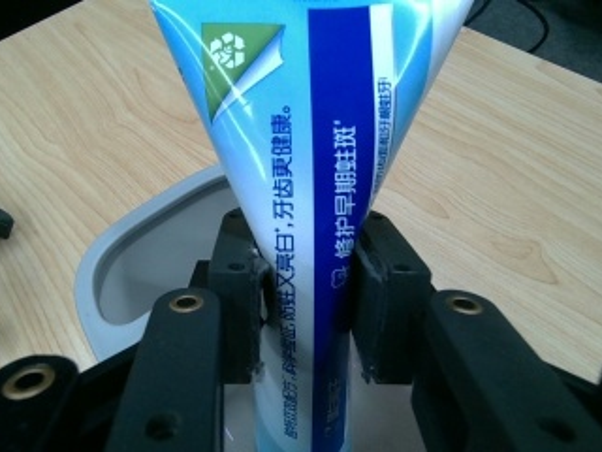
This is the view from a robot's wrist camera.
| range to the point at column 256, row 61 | 6.1 cm |
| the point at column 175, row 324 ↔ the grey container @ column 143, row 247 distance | 7.7 cm |
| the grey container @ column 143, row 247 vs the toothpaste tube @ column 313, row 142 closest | the toothpaste tube |
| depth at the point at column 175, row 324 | 6.5 cm |
